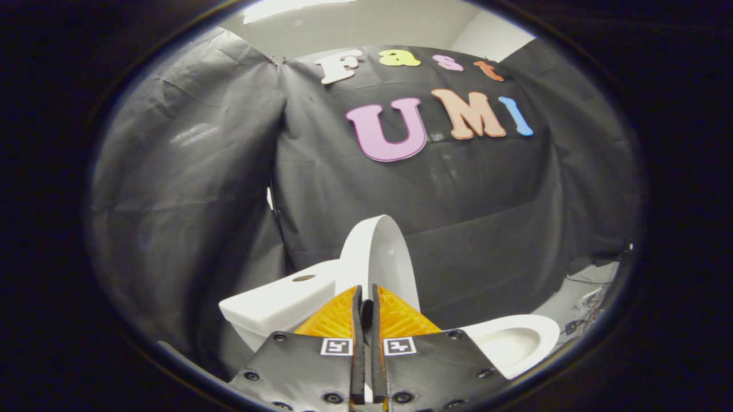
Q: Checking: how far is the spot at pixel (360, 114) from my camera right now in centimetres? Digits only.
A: 67.0
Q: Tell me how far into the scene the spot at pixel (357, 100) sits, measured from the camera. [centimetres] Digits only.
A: 66.5
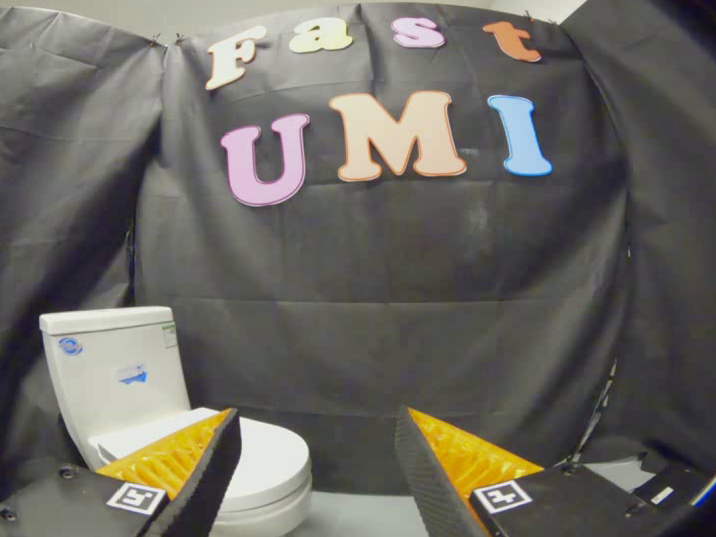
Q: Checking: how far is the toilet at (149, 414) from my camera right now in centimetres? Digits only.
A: 58.3
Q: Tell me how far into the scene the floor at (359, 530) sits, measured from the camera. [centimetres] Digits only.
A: 59.2
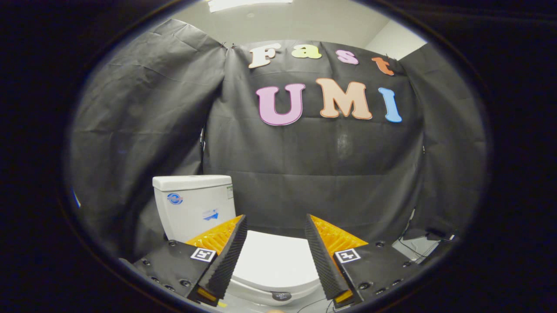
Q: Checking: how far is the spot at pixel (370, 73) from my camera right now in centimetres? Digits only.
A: 67.6
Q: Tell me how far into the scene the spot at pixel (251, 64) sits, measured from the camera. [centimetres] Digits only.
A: 79.2
